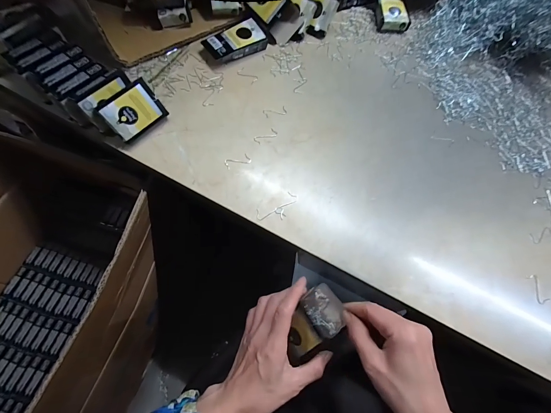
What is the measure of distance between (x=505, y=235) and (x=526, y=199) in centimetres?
7.0

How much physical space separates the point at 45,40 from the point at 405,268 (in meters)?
0.556

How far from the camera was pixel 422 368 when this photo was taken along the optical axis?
236 mm

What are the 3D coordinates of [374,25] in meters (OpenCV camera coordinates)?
(0.186, -0.340, 0.499)

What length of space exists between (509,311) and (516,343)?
0.035m

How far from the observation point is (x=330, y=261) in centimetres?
33.1

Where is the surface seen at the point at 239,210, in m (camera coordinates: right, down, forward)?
(-0.047, 0.005, 0.344)

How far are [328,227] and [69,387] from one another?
393 mm

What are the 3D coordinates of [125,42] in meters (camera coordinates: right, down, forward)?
(-0.245, -0.268, 0.435)

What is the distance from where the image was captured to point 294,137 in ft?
1.301

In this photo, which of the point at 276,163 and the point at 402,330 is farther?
the point at 276,163

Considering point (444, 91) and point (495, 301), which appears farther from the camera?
point (444, 91)

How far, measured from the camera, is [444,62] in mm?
473

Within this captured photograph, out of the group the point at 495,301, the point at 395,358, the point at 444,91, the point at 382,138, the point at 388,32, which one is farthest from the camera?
the point at 388,32

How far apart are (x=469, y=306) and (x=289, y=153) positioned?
295mm

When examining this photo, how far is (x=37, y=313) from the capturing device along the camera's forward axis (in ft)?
1.907

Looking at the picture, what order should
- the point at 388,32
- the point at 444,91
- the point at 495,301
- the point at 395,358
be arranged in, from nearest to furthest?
the point at 395,358, the point at 495,301, the point at 444,91, the point at 388,32

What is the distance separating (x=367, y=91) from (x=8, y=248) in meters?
0.787

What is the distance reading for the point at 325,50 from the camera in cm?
46.9

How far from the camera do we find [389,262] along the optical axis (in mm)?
336

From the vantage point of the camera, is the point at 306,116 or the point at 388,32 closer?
the point at 306,116

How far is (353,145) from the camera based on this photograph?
39.8cm

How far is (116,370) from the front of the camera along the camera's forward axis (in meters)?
0.483
